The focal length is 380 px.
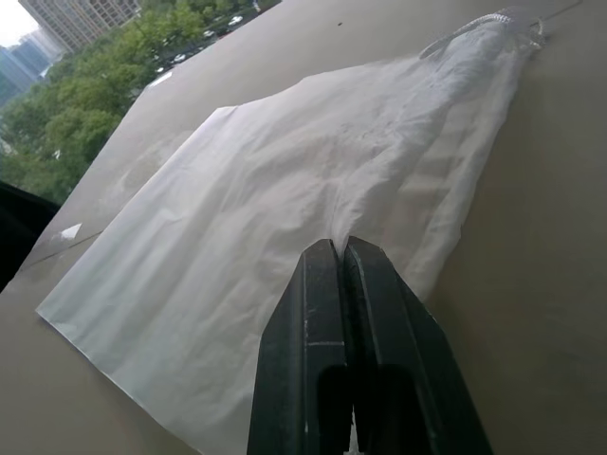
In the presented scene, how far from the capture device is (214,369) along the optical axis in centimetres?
13.6

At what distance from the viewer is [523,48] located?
0.161 m

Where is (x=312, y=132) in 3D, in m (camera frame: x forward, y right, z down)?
(0.203, 0.005, -0.052)

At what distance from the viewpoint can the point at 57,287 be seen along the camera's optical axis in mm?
268

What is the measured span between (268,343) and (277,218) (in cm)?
10.3

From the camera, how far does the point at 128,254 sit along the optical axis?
0.779 feet

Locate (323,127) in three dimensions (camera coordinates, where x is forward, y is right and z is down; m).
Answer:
(0.200, 0.011, -0.053)

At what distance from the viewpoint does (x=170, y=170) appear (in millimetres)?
295

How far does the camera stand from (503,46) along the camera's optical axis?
16.1 centimetres

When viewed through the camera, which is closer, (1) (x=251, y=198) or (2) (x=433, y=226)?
(2) (x=433, y=226)

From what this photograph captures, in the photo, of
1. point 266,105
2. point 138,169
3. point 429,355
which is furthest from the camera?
point 138,169

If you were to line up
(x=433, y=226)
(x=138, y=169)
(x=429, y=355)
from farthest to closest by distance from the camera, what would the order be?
(x=138, y=169), (x=433, y=226), (x=429, y=355)

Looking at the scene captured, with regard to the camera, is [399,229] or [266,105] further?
[266,105]

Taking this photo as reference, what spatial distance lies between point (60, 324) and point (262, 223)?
0.498ft

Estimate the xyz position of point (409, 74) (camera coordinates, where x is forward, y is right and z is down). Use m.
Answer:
(0.193, 0.054, -0.079)

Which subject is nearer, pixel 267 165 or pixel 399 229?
pixel 399 229

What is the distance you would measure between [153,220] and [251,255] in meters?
0.118

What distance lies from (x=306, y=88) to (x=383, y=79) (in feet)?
0.201

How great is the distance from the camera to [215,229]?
0.199 meters

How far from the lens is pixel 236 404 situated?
12.1 cm

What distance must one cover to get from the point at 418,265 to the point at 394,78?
0.129 meters

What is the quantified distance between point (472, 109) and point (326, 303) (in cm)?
11.4

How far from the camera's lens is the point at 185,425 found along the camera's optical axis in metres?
0.126
